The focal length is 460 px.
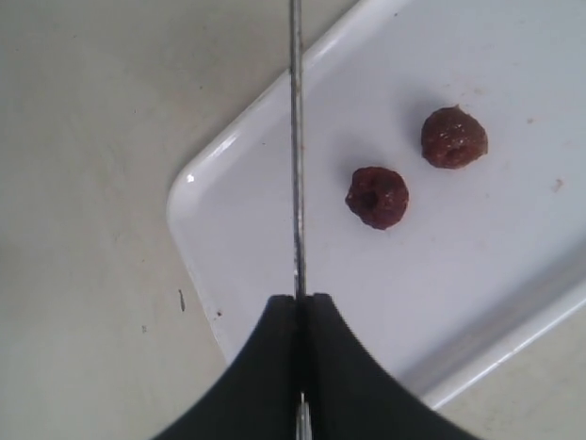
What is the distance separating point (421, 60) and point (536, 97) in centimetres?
6.2

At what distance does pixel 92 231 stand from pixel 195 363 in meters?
0.142

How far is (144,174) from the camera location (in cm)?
33.5

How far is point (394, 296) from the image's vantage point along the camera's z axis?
0.218m

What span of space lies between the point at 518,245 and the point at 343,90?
12.8cm

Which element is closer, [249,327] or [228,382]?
[228,382]

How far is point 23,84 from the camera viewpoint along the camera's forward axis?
18.51 inches

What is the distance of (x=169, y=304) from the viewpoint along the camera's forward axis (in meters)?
0.287

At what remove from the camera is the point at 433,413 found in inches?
2.73

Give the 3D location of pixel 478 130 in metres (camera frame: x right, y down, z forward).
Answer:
(0.081, -0.039, 0.204)

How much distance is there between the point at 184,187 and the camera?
0.299 metres

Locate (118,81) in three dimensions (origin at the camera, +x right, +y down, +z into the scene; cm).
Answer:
(-14.7, -11.6, 38.7)

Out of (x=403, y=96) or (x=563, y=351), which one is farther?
(x=403, y=96)

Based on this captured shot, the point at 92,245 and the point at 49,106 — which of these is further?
the point at 49,106

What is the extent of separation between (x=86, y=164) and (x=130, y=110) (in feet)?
0.187

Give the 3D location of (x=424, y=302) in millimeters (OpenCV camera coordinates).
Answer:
(59, 37, 210)

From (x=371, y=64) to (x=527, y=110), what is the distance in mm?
88

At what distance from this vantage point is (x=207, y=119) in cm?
31.9

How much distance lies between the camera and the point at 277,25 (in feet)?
1.023

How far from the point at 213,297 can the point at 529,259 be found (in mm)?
162

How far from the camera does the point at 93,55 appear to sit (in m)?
0.419

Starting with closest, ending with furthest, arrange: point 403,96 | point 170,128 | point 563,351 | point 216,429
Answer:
1. point 216,429
2. point 563,351
3. point 403,96
4. point 170,128

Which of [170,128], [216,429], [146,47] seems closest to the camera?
[216,429]
